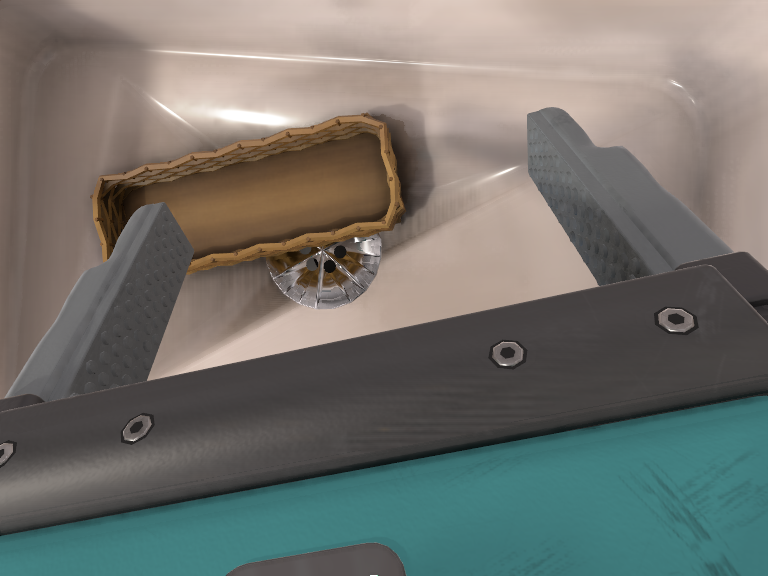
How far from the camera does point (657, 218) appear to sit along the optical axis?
0.300ft

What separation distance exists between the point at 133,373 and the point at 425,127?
0.207 meters

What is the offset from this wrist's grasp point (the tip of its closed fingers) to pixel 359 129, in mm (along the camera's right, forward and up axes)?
(-2, 115, 56)

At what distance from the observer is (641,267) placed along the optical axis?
0.087m

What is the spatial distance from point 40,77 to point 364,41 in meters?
0.209

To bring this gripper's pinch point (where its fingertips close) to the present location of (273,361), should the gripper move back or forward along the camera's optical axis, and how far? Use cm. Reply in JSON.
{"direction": "back", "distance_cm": 8.0}

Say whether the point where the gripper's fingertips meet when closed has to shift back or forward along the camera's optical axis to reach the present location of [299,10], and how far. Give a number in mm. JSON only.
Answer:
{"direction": "forward", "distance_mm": 79}

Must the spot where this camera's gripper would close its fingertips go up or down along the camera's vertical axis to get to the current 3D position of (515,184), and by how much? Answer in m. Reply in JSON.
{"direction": "up", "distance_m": 0.025}

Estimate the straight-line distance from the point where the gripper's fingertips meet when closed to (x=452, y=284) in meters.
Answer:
0.134

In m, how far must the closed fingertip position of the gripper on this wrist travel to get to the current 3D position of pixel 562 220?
0.064

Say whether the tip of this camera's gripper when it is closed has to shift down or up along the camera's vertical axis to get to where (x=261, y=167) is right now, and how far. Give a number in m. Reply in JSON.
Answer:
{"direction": "up", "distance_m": 0.038}

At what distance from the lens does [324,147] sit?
0.273 meters

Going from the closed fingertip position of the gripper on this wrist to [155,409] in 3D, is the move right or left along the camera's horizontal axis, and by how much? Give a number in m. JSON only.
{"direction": "left", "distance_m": 0.021}

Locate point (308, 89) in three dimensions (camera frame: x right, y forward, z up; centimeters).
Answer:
(-4.4, 27.7, 11.5)

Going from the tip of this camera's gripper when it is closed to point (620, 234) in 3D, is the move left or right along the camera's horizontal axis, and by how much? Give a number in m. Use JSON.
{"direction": "right", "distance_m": 0.057}

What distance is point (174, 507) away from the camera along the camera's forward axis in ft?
0.184

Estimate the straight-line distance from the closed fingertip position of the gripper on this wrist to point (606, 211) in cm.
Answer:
7.8

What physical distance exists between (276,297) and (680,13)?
0.236 m

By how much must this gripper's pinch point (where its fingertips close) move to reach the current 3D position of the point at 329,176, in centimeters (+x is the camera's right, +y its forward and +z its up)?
(-2.0, 12.4, 3.2)

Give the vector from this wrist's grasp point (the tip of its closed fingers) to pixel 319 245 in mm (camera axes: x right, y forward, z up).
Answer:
(-26, 126, -7)
